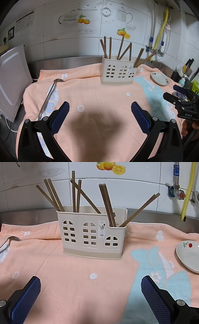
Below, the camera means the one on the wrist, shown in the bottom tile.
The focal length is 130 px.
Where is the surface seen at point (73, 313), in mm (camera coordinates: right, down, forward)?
(-51, 147, 226)

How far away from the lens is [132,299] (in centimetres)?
25.9

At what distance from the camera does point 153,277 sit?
0.314m

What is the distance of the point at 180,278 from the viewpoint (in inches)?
11.84

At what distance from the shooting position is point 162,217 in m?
0.428

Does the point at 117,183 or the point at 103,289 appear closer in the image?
the point at 103,289

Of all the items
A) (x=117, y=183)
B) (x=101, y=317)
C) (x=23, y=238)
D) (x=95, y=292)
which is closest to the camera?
(x=101, y=317)

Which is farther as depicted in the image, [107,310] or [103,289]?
[103,289]

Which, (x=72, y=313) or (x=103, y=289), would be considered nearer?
(x=72, y=313)

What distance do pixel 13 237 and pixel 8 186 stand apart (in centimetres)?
24.4

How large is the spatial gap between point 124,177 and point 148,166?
101 millimetres

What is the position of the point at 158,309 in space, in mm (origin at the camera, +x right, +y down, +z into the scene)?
(43, 47, 73)

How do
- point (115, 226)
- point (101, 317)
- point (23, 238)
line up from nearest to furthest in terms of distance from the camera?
1. point (101, 317)
2. point (115, 226)
3. point (23, 238)

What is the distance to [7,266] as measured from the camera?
321mm

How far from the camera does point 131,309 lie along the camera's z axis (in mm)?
237

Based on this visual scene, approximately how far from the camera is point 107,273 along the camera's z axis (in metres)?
0.332

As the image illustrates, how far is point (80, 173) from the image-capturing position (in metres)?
0.389

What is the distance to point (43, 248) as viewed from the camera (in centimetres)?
41.7

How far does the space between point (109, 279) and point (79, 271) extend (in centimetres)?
8.4

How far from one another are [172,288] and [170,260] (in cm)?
12.8

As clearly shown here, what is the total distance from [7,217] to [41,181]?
25.0 cm

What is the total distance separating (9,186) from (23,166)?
120 millimetres

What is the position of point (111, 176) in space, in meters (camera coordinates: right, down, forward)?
(0.044, -0.229, 0.389)
